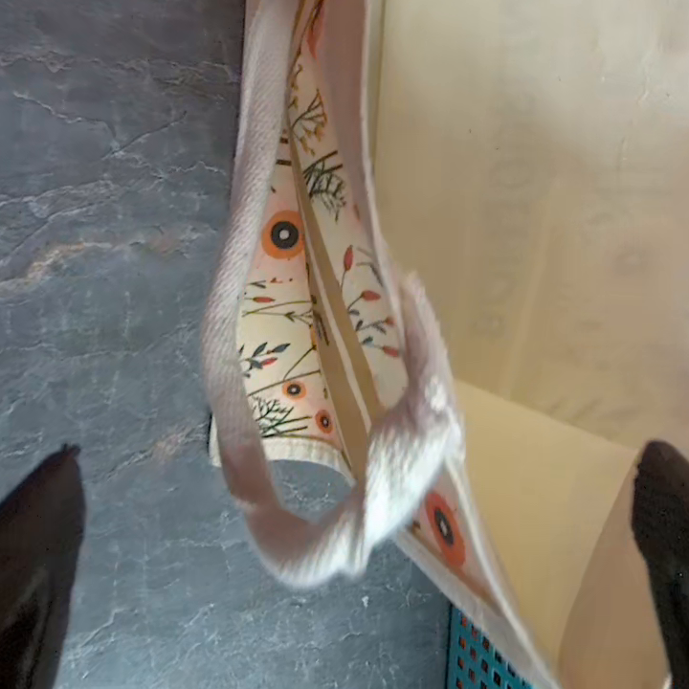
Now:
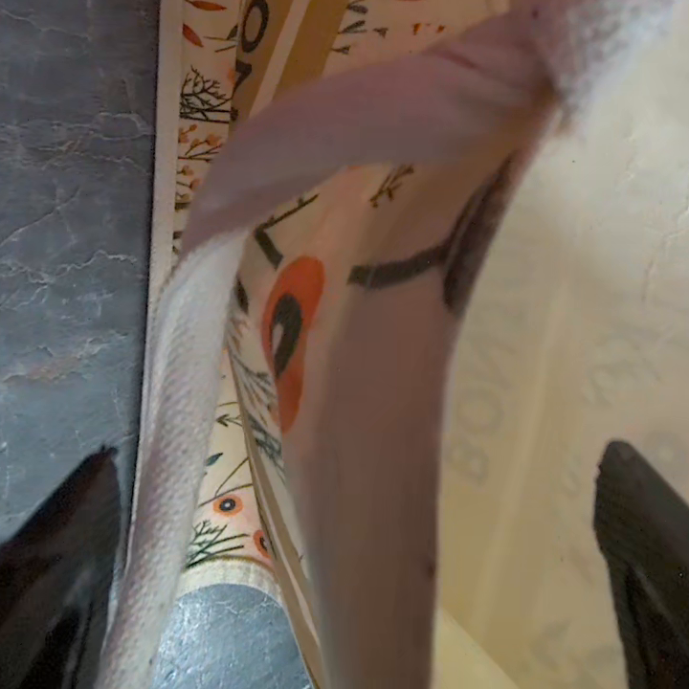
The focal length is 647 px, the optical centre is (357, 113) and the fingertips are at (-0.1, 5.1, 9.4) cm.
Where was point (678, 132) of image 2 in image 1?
[630, 33]
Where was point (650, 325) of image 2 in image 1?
[623, 185]
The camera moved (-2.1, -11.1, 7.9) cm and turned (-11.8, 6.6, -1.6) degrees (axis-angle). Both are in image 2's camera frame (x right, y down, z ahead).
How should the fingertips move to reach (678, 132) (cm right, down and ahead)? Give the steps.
In image 1: (630, 33)
Lens distortion: small
With the camera's turn undone = (630, 33) rotated by (11.8, -6.6, 1.6) degrees = (560, -95)
Shift in y = -95 - 132 = -227 px
Pixels from centre = -95 - 113 = -208 px
Depth = (focal length · move down - pixels from centre · move ahead) / shift = (647 · (-11.1) - (-208) · 7.9) / (-227) = (-7181.7 - (-1643.2)) / (-227) = -5538.5 / (-227) = 24.4 cm
Right of the camera = (x - centre x) · depth / focal length = (678 - 357) · 24.4 / 647 = 12.1 cm
Down from the camera = (y - centre y) · depth / focal length = (132 - 113) · 24.4 / 647 = 0.7 cm
Offset = (right, down, depth) - fingertips = (12.1, 0.7, 24.4) - (-0.1, 5.1, 9.4) = (12.2, -4.4, 15.0) cm
Between the fingers? no
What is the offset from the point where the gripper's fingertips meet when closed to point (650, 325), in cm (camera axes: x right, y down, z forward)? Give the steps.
In image 1: (623, 185)
Lens distortion: small
With the camera's turn undone = (623, 185) rotated by (11.8, -6.6, 1.6) degrees = (539, 57)
Shift in y = 57 - 325 = -268 px
Pixels from centre = 57 - 113 = -56 px
Depth = (focal length · move down - pixels from centre · move ahead) / shift = (647 · (-11.1) - (-56) · 7.9) / (-268) = (-7181.7 - (-442.4)) / (-268) = -6739.3 / (-268) = 25.1 cm
Right of the camera ≈ 11.4 cm
Down from the camera ≈ 7.7 cm
Offset = (right, down, depth) - fingertips = (11.4, 7.7, 25.1) - (-0.1, 5.1, 9.4) = (11.5, 2.6, 15.7) cm
Between the fingers? no
